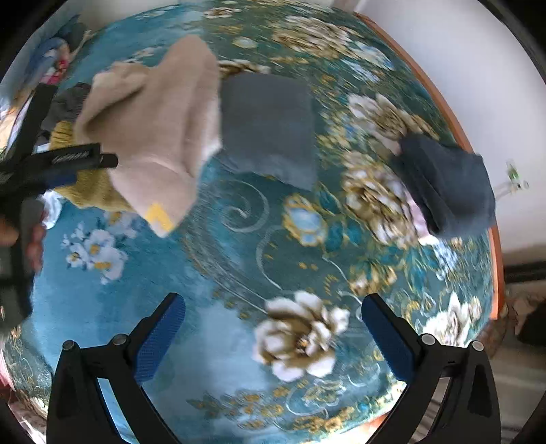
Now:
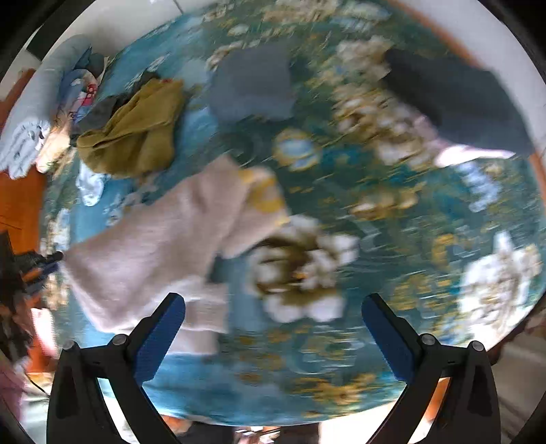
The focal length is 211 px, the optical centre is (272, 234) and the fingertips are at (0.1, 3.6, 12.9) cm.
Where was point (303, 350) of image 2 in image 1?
[302, 398]
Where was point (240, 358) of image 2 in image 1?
[245, 412]
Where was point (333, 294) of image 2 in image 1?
[327, 356]
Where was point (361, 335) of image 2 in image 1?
[345, 383]
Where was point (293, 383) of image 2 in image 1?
[293, 422]
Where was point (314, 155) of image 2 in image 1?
[321, 231]
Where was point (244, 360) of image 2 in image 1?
[249, 412]
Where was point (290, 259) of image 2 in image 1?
[296, 331]
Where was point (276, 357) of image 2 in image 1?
[279, 406]
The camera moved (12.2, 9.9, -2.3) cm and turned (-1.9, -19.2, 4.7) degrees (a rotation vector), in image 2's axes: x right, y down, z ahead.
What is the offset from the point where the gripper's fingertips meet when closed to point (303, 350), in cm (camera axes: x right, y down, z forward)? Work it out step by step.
In image 1: (302, 398)
Lens distortion: too large to triangulate
Estimated depth: about 28.2 cm
Right of the camera: about 4.8 cm
Down from the camera: about 17.6 cm
From the fingertips = (right, down, depth) - fingertips = (4.8, 17.6, 28.2) - (0.1, 3.6, 12.9) = (4.7, 14.0, 15.3) cm
Is that point where the fingertips would close? no
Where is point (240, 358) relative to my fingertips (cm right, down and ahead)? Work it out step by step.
In image 1: (245, 412)
Lens distortion: significant, but it mostly cancels in the depth
Corrected for the turn = (245, 412) rotated by (1.9, 19.2, -4.7) degrees = (331, 403)
Shift in x = 331 - 240 = 91 px
Pixels from centre = 331 - 272 = 59 px
Depth = (focal length * move right - pixels from centre * move ahead) / shift = (211 * 12.2 - 59 * (-2.3)) / 91 = (2574.2 - (-135.7)) / 91 = 2709.9 / 91 = 29.8 cm
Right of the camera: about -5.1 cm
Down from the camera: about 20.2 cm
From the fingertips = (right, down, depth) - fingertips = (-5.1, 20.2, 29.8) - (0.1, 3.6, 12.9) = (-5.2, 16.6, 16.9) cm
Is that point where the fingertips would close? no
